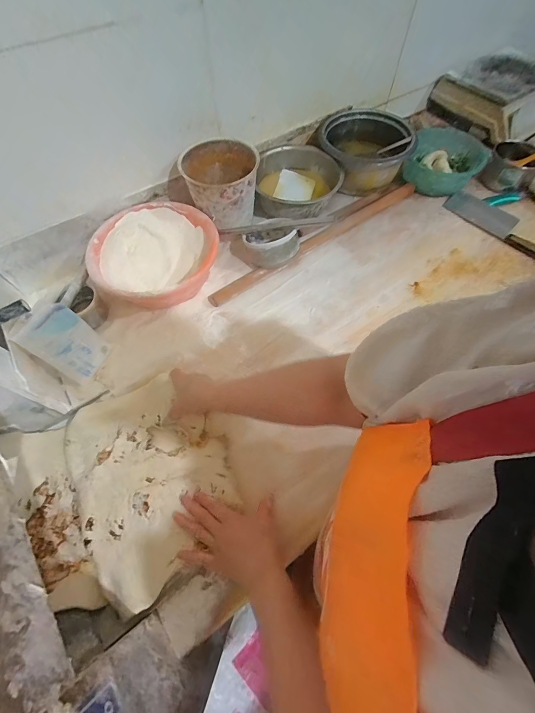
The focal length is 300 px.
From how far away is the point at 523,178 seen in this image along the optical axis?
0.797 metres

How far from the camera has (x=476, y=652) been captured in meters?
0.163

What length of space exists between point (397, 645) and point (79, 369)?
646 mm

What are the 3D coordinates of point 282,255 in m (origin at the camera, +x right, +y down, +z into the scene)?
(0.035, -0.234, 0.705)

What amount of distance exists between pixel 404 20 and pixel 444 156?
0.313 meters

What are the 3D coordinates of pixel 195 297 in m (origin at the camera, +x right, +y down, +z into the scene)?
(-0.174, -0.143, 0.741)

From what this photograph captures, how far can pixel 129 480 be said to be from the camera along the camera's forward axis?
0.517 m

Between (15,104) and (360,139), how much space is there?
0.786 m

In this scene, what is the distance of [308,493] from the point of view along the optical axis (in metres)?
0.531

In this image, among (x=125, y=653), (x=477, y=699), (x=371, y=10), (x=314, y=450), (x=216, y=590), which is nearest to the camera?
(x=477, y=699)

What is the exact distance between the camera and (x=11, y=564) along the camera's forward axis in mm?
279

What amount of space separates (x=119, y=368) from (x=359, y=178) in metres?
0.762

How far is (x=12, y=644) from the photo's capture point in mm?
236

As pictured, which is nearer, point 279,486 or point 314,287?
point 279,486

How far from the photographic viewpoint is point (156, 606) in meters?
0.450

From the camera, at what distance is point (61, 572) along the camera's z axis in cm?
44.0

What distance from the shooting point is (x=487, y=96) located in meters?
0.837

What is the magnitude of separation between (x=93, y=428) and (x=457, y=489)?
0.565m

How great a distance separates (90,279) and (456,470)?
0.728 meters

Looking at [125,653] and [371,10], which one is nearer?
[125,653]

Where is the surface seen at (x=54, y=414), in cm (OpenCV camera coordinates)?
(-39.9, 10.8, 57.1)

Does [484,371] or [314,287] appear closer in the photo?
[484,371]

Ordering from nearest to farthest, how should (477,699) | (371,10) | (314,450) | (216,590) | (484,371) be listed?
(477,699) → (484,371) → (216,590) → (314,450) → (371,10)
